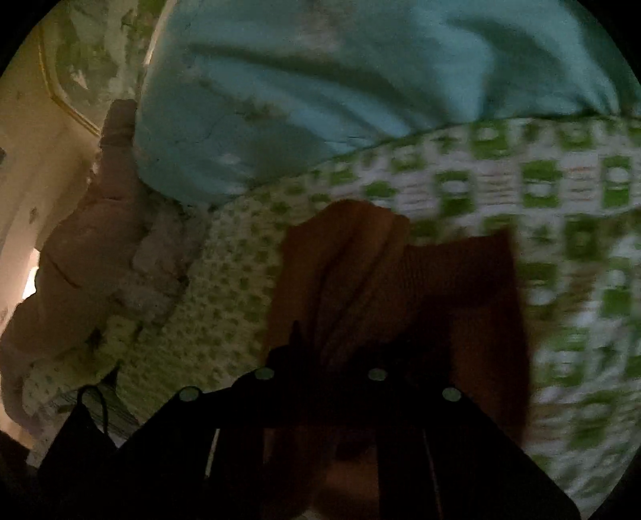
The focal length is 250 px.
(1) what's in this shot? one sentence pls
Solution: A dim view of a bed with a rust-brown cloth lying on a green and white patterned sheet, a light blue pillow or bedding behind it, pinkish fabric to the left, and the dark gripper at the bottom.
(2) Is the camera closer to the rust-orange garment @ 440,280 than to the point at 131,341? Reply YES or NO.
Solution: YES.
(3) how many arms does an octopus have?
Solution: An octopus has eight arms.
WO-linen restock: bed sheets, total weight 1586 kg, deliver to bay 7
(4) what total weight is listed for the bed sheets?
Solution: 1586 kg
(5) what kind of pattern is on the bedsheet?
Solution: Small printed squares, green on white
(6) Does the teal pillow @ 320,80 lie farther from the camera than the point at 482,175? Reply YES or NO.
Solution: YES.
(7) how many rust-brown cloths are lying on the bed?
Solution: There is one.
